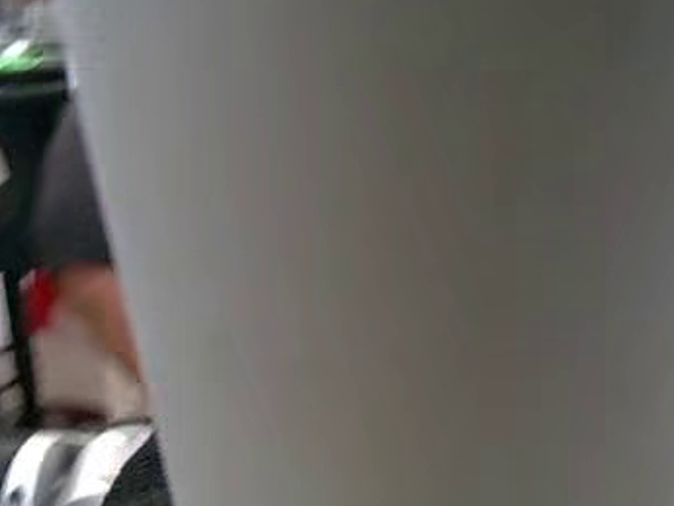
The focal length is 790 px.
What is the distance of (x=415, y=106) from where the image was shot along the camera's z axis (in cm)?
4.0

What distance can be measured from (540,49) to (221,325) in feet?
0.08

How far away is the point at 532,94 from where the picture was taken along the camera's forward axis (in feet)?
0.13

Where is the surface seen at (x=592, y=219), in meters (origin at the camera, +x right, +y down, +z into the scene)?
(0.013, -0.002, 0.041)

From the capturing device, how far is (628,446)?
4.6 centimetres

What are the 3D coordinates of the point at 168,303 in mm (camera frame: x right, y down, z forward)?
(-11, 3, 52)

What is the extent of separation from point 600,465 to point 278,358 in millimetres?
21

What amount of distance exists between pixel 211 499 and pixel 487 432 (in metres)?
0.02

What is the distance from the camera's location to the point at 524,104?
39mm

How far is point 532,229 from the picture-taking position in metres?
0.04

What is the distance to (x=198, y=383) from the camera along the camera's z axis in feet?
0.18

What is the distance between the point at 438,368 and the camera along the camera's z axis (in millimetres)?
45

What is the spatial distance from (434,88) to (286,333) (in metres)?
0.02

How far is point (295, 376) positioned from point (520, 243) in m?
0.02

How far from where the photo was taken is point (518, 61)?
0.124ft

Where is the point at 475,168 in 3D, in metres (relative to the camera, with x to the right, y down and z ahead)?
(0.007, -0.004, 0.040)

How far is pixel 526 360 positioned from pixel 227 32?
0.02 metres

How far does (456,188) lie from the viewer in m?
0.04
